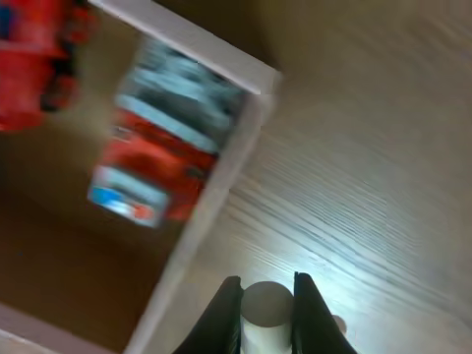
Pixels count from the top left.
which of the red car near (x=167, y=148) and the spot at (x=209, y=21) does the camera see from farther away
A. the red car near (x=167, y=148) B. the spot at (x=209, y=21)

B.

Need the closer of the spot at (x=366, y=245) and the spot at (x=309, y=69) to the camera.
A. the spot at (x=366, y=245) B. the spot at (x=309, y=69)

B.

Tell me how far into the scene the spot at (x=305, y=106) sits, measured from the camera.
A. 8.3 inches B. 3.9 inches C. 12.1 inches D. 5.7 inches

A.

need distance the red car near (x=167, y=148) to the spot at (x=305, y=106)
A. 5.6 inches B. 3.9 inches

B.

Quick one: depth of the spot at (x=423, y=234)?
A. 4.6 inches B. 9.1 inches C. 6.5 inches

B.

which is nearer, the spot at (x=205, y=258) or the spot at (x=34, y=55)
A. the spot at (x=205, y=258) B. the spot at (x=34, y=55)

B.

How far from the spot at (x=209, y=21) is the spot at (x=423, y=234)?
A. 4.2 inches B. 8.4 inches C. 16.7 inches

B.

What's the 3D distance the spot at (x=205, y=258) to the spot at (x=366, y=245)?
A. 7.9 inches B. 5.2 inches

B.

